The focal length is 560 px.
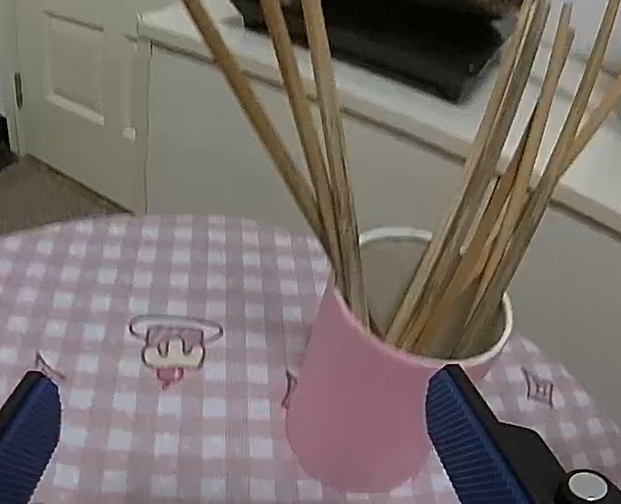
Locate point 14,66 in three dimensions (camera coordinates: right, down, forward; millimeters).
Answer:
(-870, -550, 1437)

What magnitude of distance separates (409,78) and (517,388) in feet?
1.003

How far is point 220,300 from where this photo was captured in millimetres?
350

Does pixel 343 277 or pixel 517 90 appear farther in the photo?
pixel 517 90

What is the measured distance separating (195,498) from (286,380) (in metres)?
0.090

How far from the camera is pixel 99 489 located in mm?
236

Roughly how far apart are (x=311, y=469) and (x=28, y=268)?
22.0 centimetres

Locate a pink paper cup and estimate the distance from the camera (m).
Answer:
(368, 391), 0.217 m

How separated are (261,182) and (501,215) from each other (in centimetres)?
36.5

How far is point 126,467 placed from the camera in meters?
0.250

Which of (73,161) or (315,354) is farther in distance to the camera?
(73,161)

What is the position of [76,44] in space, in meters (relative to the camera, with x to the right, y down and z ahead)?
(-0.593, -0.534, 1.287)

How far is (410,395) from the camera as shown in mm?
209

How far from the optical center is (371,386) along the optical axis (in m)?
0.213

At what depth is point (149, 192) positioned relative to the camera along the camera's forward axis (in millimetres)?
657

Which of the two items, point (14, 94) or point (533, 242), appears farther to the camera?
point (14, 94)

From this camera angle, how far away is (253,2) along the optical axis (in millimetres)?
525

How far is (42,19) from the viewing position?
1.296 m
